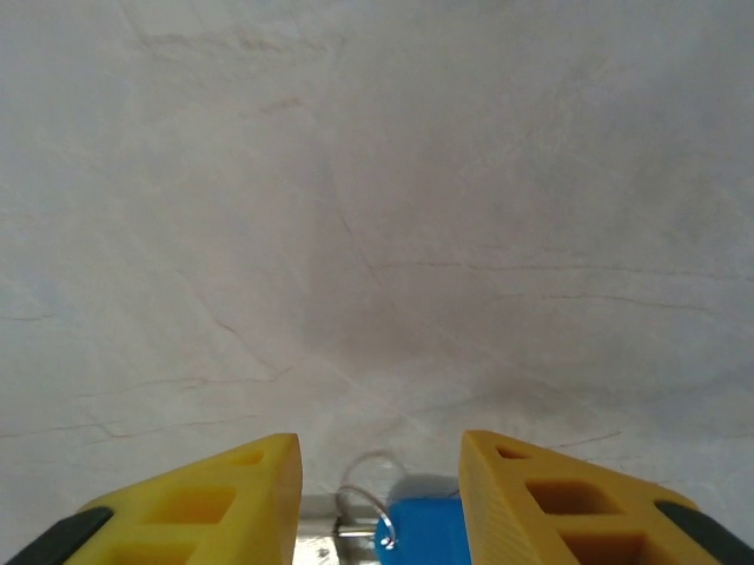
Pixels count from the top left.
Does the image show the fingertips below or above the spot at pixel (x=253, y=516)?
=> Above.
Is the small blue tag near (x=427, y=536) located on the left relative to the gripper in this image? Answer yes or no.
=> No.
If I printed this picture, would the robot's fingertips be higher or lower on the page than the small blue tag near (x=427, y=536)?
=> Higher.
